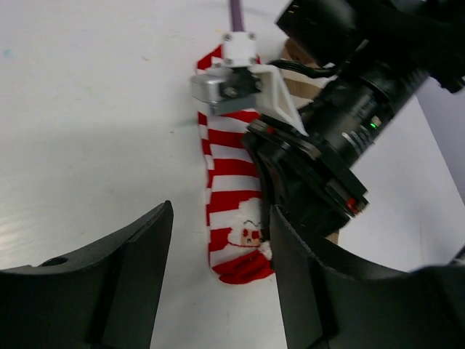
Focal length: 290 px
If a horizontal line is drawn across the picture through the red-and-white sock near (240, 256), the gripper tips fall above it.
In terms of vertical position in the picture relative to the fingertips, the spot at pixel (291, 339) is further down.
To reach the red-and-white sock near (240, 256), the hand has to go right.
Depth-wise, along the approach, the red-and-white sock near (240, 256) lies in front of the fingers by 0.026 m.
